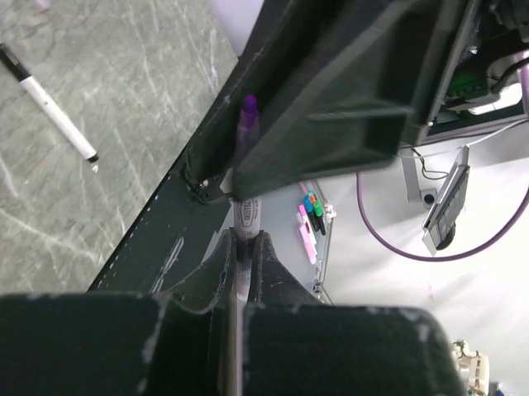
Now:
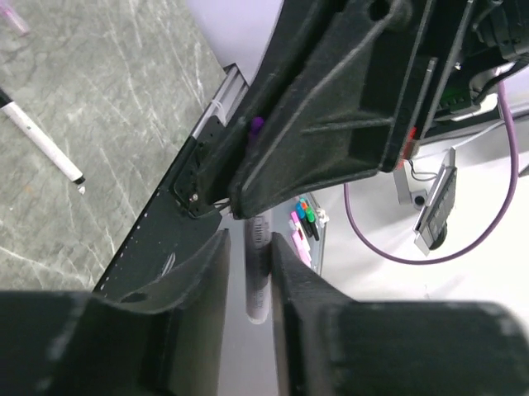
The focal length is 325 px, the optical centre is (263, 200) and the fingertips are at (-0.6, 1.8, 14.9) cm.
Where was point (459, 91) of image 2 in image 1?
[476, 78]
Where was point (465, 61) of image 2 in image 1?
[483, 45]
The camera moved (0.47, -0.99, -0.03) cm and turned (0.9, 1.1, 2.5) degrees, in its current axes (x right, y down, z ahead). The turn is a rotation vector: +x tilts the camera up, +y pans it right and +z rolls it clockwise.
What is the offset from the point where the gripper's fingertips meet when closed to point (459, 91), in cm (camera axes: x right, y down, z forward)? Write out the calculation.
Same point in image 1: (476, 78)
Lens distortion: too large to triangulate
Depth by eye ≈ 22.7 cm
Right of the camera ≈ 13.9 cm
Down from the camera ≈ -7.7 cm
From the fingertips = (right, down, depth) - fingertips = (13.9, -7.7, 22.7) - (-0.6, 1.8, 14.9) = (14.5, -9.5, 7.8) cm
Would closing now pinch that exact spot? no
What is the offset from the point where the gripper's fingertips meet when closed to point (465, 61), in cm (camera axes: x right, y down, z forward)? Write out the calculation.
Same point in image 1: (483, 45)
Lens distortion: too large to triangulate
Depth by eye ≈ 21.5 cm
Right of the camera ≈ 13.6 cm
Down from the camera ≈ -9.3 cm
From the fingertips = (right, down, depth) - fingertips = (13.6, -9.3, 21.5) - (-0.6, 1.8, 14.9) = (14.2, -11.1, 6.6) cm
Would closing now pinch that exact spot? no
